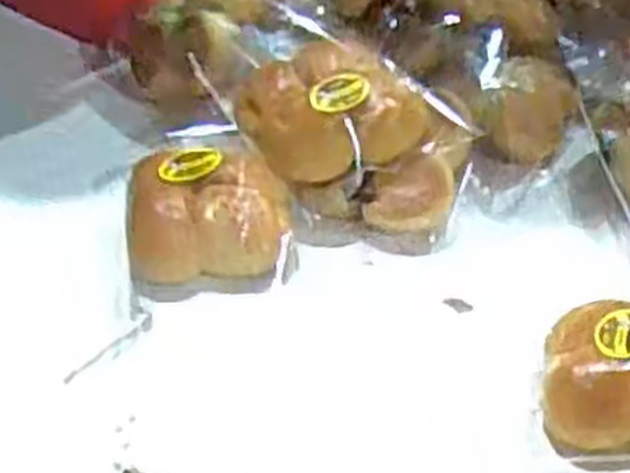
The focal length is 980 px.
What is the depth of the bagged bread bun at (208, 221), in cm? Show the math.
Opposite edges: (126, 221), (291, 221)
Actual span ≈ 10.6 cm
Span in pixels = 291 − 126 = 165 px
Distance = focal length × actual span / span in pixels = 980 × 10.6 / 165 = 63.0 cm
